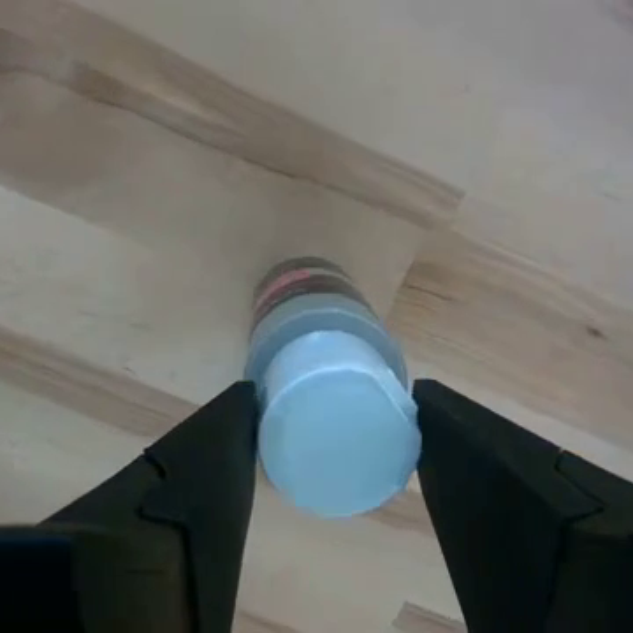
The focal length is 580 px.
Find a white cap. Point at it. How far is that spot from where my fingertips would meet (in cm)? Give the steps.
Where the fingertips would meet: pixel (348, 407), depth ≈ 10.9 cm
White cap: pixel (340, 433), depth ≈ 9.1 cm
Forward = object depth − fingertip depth = 9.1 − 10.9 = -1.8 cm
Right of the fingertips ≈ -0.3 cm
Down from the fingertips ≈ 0.1 cm
Distance = √(forward² + right² + down²) = √((-1.8)² + (-0.3)² + 0.1²) = 1.8 cm
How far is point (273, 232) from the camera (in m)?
0.182
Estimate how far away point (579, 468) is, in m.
0.069
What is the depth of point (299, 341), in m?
0.104
